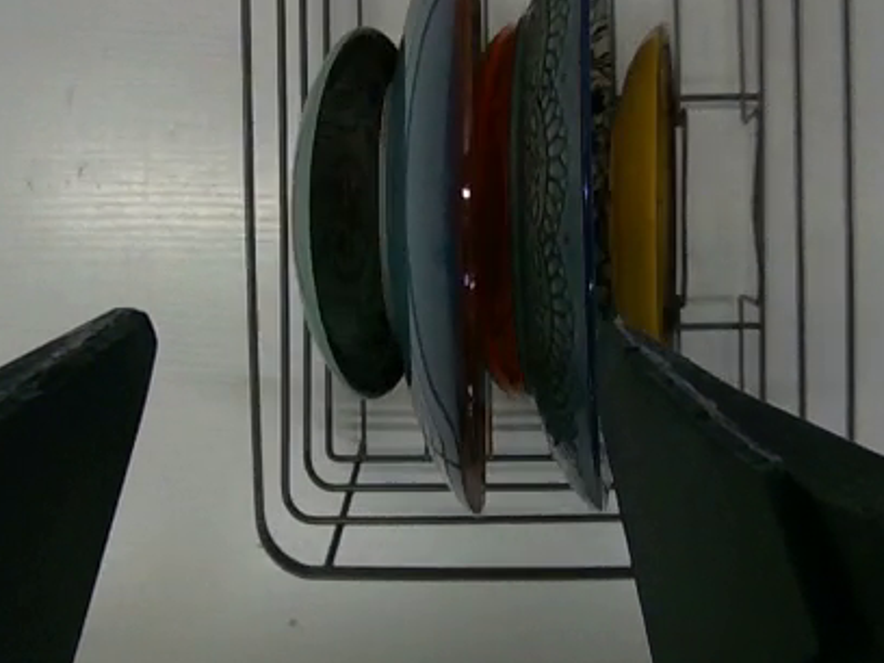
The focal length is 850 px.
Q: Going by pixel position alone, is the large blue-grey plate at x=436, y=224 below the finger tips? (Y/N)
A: N.
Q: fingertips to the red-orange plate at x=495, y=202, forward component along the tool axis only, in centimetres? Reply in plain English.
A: The approach depth from the fingertips to the red-orange plate at x=495, y=202 is about 9.1 cm.
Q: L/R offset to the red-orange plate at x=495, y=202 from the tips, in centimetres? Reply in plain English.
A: The left-right offset of the red-orange plate at x=495, y=202 with respect to the end effector is 3.3 cm right.
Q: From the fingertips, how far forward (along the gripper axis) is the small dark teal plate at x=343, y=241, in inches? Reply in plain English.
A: The fingertips would draw level with the small dark teal plate at x=343, y=241 after a forward move of 3.8 in.
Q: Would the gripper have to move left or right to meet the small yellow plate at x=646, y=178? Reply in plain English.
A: With the gripper as reference, the small yellow plate at x=646, y=178 sits to the right.
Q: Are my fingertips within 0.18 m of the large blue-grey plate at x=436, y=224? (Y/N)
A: Y.
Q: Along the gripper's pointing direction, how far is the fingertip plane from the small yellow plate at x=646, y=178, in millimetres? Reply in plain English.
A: In the pointing direction, the distance still to close between the jaws and the small yellow plate at x=646, y=178 is 120 mm.
